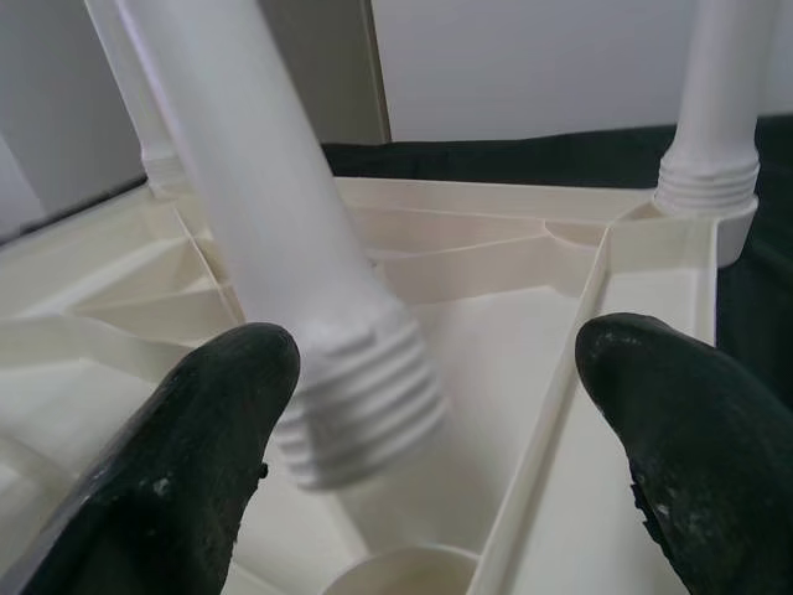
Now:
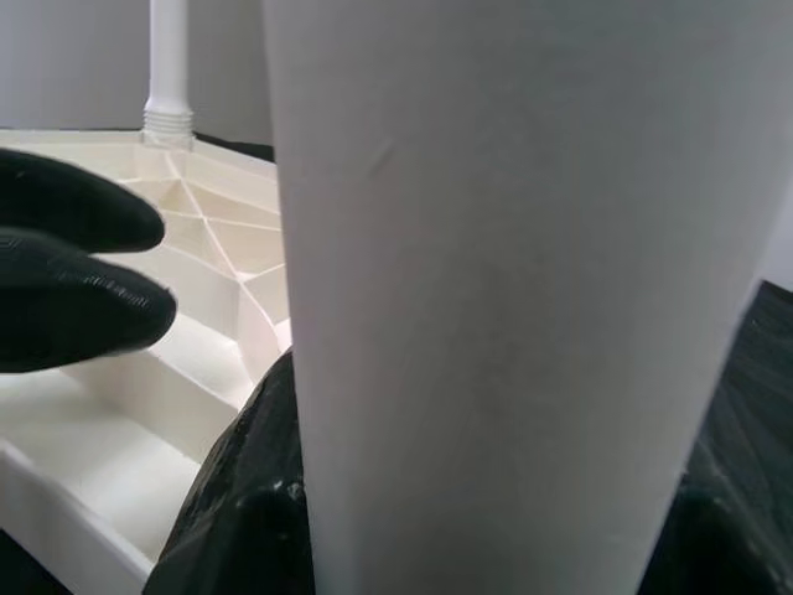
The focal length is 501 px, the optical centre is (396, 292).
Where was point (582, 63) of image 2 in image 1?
out of view
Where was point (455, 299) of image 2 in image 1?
out of view
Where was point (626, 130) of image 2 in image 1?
out of view
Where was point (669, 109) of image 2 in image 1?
out of view
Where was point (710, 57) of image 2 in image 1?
out of view
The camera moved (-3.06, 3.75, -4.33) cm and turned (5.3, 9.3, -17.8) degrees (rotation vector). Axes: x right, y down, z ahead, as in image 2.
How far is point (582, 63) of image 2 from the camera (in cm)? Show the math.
Match in image 1: out of view, so can't triangulate
Depth by eye ≈ 4.2 cm
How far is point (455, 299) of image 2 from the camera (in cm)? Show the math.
Match in image 1: out of view, so can't triangulate
Depth by eye ≈ 5.1 cm
